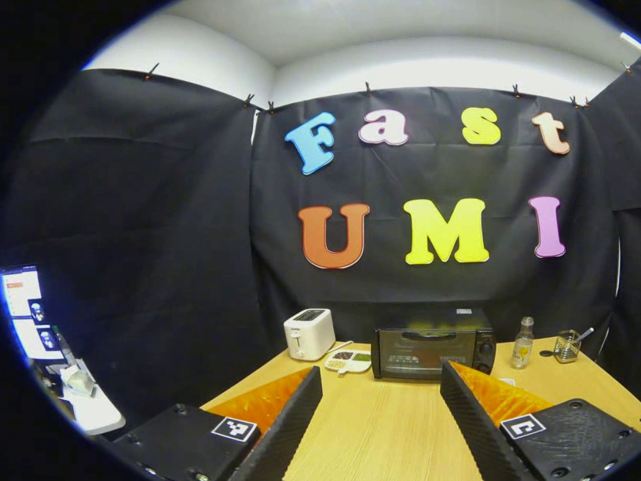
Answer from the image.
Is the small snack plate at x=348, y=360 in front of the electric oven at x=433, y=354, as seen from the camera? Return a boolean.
False
